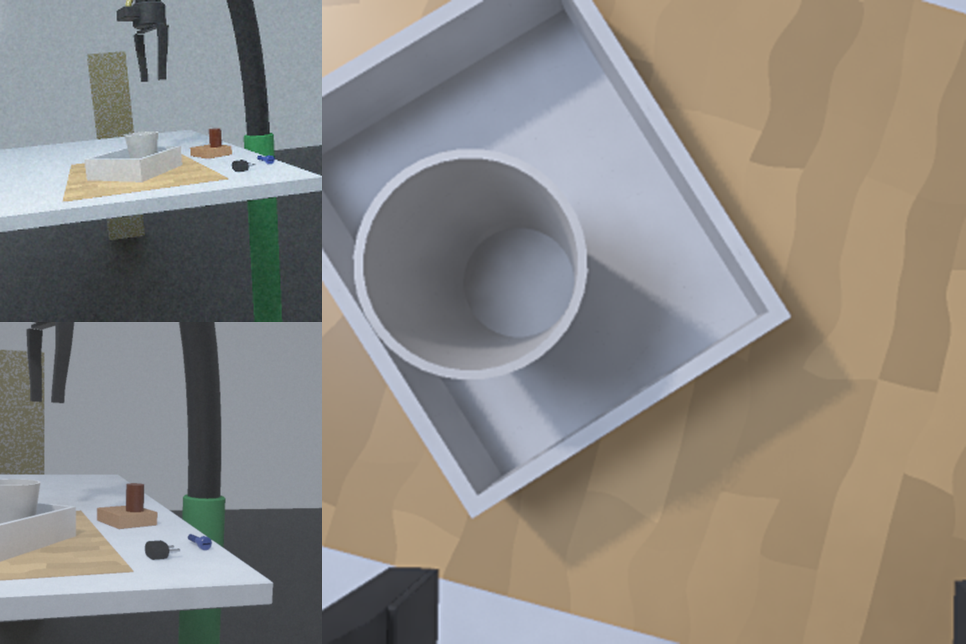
Operator: Estimate how far from the lens the surface at (845, 240) is. [m] Answer in JSON.
Robot: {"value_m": 0.335}
Operator: distance from camera to the tray at pixel (605, 170), in m? Answer in JSON.
Robot: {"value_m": 0.337}
Operator: If I'm looking through this camera, how far away is the surface at (804, 290), in m? Answer in JSON.
Robot: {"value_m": 0.335}
Operator: Give me the range from the camera to the cup at pixel (469, 263). [m] Answer in JSON.
Robot: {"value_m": 0.334}
Operator: In this photo, does the surface at (877, 426) lie less than 0.18 meters from the point the shot was taken from? Answer in JSON.
Robot: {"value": false}
Operator: In this picture, how far from the camera is the surface at (389, 229), in m? Answer in JSON.
Robot: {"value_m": 0.268}
Operator: Tell me how far into the scene the surface at (516, 530) sits, measured from the camera. [m] Answer in JSON.
Robot: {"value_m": 0.337}
Operator: Distance, the cup at pixel (469, 263) to the surface at (877, 426), in m? Answer in JSON.
Robot: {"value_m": 0.190}
